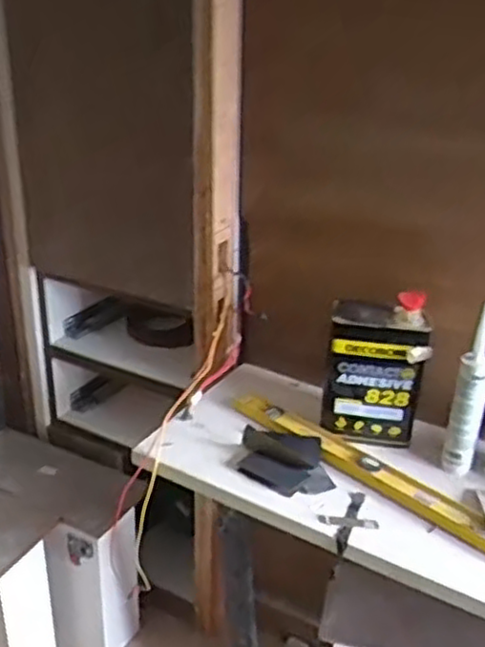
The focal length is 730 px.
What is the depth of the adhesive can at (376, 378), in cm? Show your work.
Endpoints: (405, 291), (388, 446)
Physical size ≈ 28.6 cm
Size in the image = √((405 - 388)² + (446 - 291)²) = 156 px
Depth = focal length × physical size / size in the image = 730 × 28.6 / 156 = 133.8 cm
